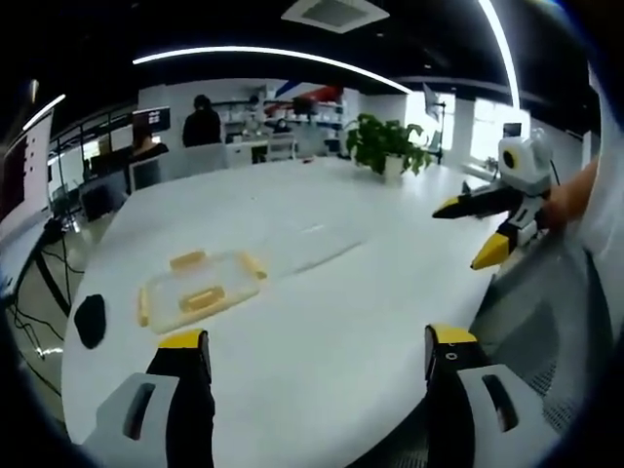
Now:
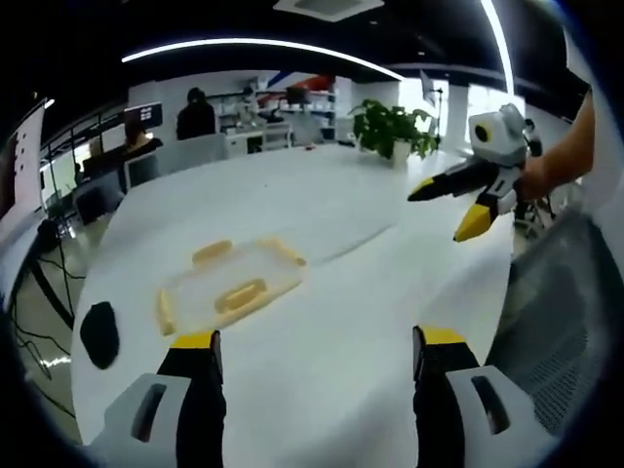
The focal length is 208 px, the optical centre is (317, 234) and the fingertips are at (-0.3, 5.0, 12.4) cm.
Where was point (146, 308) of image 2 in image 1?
[131, 302]
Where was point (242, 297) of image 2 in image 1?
[201, 301]
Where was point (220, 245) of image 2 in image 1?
[195, 254]
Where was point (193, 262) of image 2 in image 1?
[171, 267]
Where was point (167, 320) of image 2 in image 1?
[143, 314]
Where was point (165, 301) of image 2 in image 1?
[144, 298]
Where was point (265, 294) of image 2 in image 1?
[224, 300]
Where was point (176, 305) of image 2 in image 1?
[153, 302]
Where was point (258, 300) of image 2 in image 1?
[219, 304]
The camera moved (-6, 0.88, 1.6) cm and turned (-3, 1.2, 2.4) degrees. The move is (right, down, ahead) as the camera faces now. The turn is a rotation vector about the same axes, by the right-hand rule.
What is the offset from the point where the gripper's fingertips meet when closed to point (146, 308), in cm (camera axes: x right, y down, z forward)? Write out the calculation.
Match in image 1: (131, 302)
Lens distortion: too large to triangulate
Estimated depth ≈ 18.4 cm
Right of the camera ≈ -21.7 cm
Down from the camera ≈ 9.4 cm
From the fingertips = (right, down, depth) - fingertips = (-21.7, 9.4, 18.4) - (-0.3, 5.0, 12.4) = (-21.4, 4.4, 6.0) cm
Between the fingers? no
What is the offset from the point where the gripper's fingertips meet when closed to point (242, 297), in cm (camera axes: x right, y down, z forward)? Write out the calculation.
Match in image 1: (201, 301)
Lens distortion: too large to triangulate
Estimated depth ≈ 19.1 cm
Right of the camera ≈ -7.5 cm
Down from the camera ≈ 6.3 cm
From the fingertips = (right, down, depth) - fingertips = (-7.5, 6.3, 19.1) - (-0.3, 5.0, 12.4) = (-7.2, 1.3, 6.7) cm
Between the fingers? no
